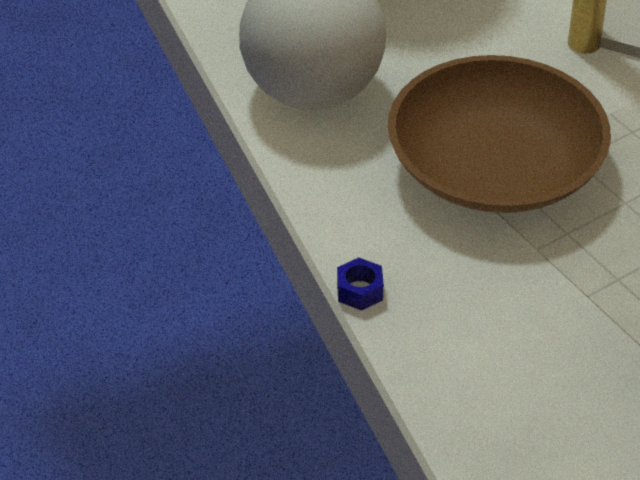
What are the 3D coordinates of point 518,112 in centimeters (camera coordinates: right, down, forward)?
(7.7, -4.9, 76.0)

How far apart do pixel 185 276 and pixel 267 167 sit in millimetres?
850

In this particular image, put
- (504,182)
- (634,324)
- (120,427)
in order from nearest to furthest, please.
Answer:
(634,324)
(504,182)
(120,427)

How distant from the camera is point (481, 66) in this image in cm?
76.0

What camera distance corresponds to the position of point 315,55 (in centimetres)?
72.9

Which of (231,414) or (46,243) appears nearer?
(231,414)

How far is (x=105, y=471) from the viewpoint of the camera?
144.9 cm

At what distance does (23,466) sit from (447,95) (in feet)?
2.55

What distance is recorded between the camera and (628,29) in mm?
795

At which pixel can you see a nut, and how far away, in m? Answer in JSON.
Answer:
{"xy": [362, 274], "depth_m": 0.701}

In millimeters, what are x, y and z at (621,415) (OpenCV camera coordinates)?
(102, 59, 661)

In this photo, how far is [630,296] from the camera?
0.70 metres

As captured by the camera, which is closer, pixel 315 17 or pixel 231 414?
pixel 315 17

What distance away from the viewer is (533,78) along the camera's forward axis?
2.489 feet

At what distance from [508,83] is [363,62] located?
0.06 m

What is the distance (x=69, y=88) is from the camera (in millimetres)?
1749

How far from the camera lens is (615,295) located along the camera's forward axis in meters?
0.70

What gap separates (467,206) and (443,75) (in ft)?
0.23
